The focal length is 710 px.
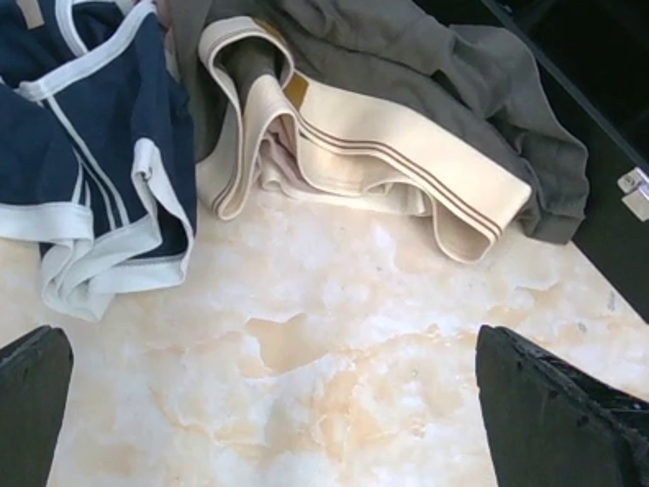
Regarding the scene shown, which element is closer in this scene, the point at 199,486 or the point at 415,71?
the point at 199,486

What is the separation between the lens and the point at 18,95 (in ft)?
0.984

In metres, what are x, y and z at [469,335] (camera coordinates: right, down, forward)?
(0.076, 0.049, 0.381)

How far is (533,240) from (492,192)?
7.3cm

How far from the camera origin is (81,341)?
33.0cm

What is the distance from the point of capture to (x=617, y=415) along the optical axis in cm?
10.0

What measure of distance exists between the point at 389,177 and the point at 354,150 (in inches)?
1.01

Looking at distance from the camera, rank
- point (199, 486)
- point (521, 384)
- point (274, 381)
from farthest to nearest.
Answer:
point (274, 381)
point (199, 486)
point (521, 384)

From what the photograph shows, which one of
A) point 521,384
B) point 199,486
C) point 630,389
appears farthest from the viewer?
point 630,389

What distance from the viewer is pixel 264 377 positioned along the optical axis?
0.346m

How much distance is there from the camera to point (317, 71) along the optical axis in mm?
386

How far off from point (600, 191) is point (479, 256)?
0.230ft

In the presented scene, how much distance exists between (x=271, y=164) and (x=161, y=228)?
0.224ft

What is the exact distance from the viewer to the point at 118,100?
31.7 cm

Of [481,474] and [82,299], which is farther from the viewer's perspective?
[481,474]

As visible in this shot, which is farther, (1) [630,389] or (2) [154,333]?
(1) [630,389]

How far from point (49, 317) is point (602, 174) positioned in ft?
0.922

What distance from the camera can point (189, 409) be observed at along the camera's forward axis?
333 millimetres

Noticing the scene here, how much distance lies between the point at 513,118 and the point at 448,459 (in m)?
0.172

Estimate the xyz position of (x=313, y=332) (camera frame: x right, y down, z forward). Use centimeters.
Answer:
(-0.6, 4.5, 36.0)

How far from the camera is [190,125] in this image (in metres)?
0.347

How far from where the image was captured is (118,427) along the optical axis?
0.322 metres

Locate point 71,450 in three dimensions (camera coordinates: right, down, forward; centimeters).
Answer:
(-11.6, 9.4, 31.4)
